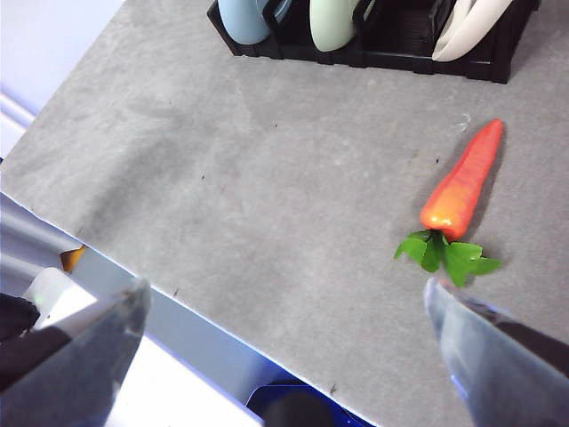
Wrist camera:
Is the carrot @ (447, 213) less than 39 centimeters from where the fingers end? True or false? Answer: True.
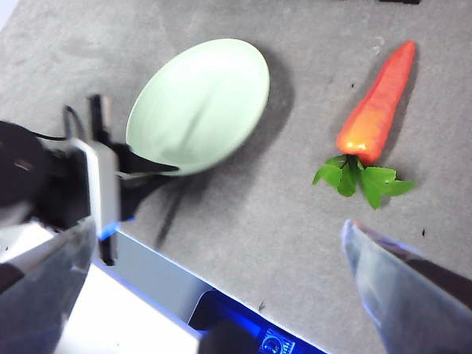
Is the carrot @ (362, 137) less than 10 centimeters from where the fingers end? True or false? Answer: False.
